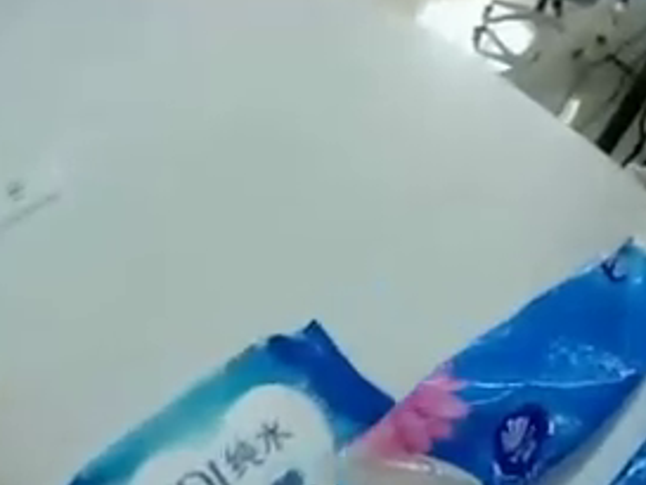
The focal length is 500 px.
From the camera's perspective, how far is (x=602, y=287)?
0.151 m

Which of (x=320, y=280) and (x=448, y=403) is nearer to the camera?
(x=448, y=403)

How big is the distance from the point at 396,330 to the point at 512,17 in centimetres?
247.4

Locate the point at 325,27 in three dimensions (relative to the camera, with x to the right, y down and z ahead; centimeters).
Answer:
(-1.2, -24.8, 54.8)

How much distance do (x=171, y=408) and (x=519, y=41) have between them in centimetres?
263.1

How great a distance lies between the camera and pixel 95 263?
1.061 feet

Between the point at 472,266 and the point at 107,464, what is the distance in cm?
26.2

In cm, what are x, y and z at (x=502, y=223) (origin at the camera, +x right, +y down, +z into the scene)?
(13.6, -1.6, 36.4)

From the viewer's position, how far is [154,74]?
1.542 ft

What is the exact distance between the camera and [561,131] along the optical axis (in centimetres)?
45.3

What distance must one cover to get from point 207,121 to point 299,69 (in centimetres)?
11.6

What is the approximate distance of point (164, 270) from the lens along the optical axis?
32.2cm

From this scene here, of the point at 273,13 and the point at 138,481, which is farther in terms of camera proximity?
the point at 273,13

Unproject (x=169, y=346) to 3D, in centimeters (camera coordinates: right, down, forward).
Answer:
(-9.6, 5.8, 28.8)

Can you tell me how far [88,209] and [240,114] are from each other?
0.153 metres

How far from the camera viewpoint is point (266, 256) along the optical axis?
1.090ft

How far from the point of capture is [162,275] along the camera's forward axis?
31.9cm

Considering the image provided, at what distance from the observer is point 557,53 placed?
2.283 m

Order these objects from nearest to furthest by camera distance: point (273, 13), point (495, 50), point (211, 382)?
point (211, 382)
point (273, 13)
point (495, 50)

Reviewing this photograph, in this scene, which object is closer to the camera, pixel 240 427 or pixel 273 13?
pixel 240 427

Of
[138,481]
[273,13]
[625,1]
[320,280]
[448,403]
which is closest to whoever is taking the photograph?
[448,403]

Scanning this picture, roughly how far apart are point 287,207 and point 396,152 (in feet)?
0.353

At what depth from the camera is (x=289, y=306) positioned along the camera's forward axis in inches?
12.16
